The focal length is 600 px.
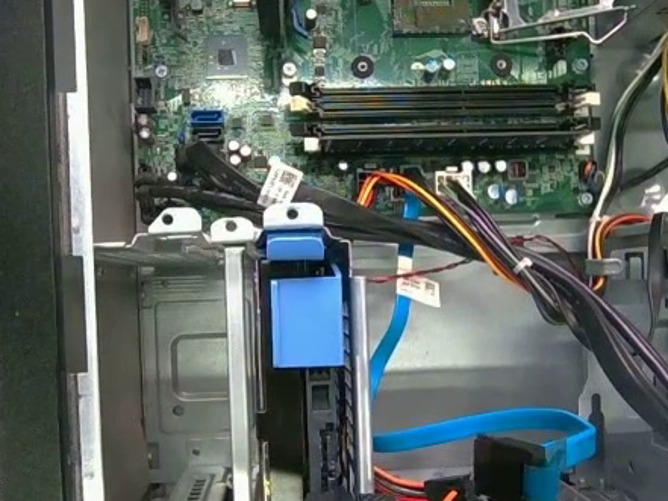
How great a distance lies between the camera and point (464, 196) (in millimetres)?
287

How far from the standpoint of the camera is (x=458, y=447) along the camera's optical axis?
33.7 cm

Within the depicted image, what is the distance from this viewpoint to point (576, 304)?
10.29 inches

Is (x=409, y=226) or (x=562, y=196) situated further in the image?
(x=562, y=196)

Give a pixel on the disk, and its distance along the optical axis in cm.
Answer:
[308, 317], 17.6 cm

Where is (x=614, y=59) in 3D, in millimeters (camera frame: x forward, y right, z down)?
(351, 158, -107)

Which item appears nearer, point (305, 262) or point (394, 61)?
point (305, 262)

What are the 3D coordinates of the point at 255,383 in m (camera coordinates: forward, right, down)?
(0.182, -0.024, 0.041)

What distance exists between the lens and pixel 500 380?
0.342m

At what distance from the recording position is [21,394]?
5.95 inches

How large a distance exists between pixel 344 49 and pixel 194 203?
0.411 feet

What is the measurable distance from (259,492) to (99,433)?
0.051 metres

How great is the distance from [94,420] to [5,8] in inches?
4.40

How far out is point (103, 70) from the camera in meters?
0.257

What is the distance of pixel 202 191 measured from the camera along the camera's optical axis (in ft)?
0.868

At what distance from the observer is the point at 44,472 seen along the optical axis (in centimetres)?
15.1

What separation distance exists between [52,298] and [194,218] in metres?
0.045

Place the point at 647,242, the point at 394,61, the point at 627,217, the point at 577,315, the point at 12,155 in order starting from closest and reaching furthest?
the point at 12,155
the point at 577,315
the point at 647,242
the point at 627,217
the point at 394,61
